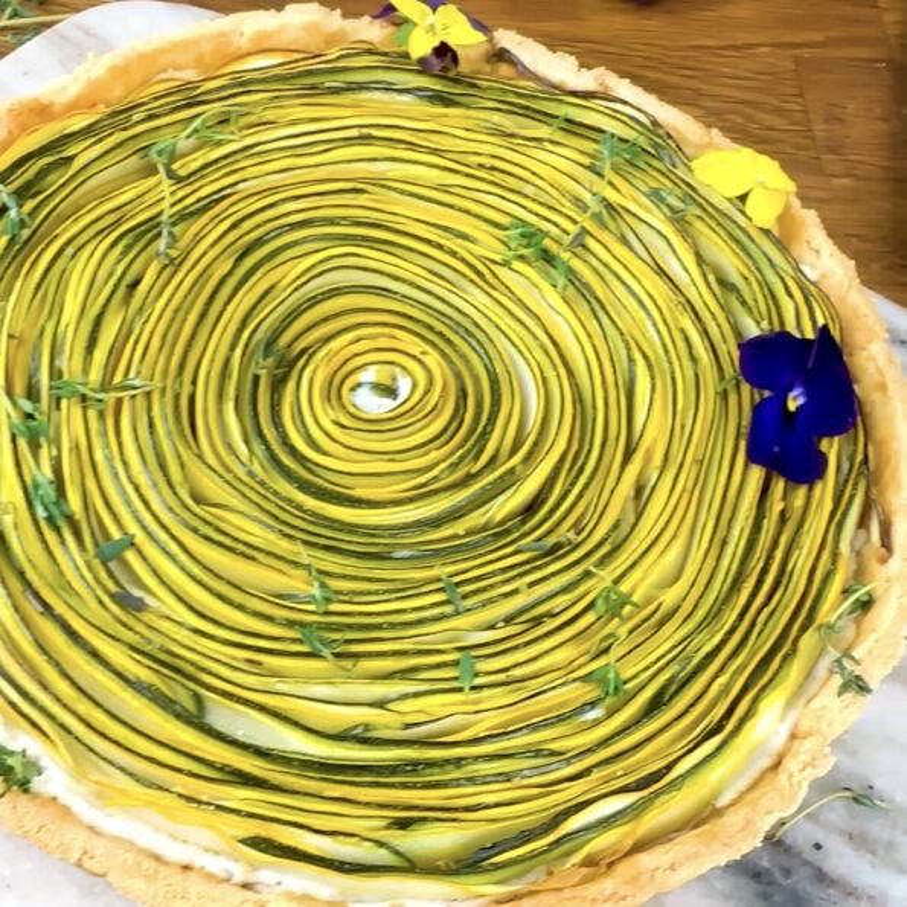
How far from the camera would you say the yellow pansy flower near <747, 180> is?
629 mm.
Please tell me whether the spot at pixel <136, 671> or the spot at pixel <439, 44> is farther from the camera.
The spot at pixel <439, 44>.
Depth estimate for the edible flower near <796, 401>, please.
583 mm.
